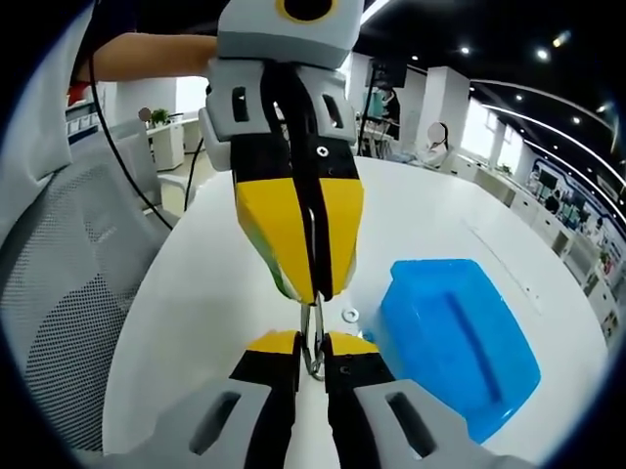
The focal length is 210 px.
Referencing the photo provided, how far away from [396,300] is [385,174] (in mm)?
522

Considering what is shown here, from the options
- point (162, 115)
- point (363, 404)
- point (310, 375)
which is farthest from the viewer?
point (162, 115)

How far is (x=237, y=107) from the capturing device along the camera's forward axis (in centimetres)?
7.3

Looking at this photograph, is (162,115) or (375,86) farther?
(162,115)

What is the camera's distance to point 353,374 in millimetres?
66

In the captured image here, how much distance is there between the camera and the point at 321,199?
8.0cm

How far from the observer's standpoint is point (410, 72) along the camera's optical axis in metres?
3.08

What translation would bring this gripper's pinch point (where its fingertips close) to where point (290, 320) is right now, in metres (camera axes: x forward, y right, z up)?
(0.047, -0.026, -0.011)

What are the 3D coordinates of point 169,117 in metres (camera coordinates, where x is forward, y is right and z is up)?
(2.727, -2.796, 2.332)

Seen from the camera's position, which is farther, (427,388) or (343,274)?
(427,388)

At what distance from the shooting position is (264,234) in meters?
0.07

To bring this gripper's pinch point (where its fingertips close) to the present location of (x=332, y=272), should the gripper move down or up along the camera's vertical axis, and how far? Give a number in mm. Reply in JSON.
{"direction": "up", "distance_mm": 49}

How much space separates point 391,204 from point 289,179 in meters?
0.38

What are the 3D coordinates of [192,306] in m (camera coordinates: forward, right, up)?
(0.165, -0.117, -0.065)

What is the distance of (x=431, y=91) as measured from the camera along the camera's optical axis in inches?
114.56

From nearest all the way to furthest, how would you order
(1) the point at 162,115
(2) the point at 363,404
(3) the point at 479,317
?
(2) the point at 363,404 → (3) the point at 479,317 → (1) the point at 162,115

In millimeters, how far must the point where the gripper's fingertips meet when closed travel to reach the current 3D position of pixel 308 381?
47

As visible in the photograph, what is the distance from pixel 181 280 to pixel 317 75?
8.74 inches

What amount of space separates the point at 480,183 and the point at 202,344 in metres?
3.35

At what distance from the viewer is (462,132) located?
309.8 centimetres

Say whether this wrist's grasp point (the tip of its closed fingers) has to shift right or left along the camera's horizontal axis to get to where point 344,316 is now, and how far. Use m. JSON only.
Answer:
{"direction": "right", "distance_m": 0.024}

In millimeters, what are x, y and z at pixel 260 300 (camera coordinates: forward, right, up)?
(187, -52, -59)

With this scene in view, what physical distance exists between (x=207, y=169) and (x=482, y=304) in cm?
315.1

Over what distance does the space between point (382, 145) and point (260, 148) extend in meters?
2.44

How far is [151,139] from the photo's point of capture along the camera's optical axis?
224.4 cm

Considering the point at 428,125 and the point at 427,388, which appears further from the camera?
the point at 428,125

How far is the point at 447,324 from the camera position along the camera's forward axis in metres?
0.18
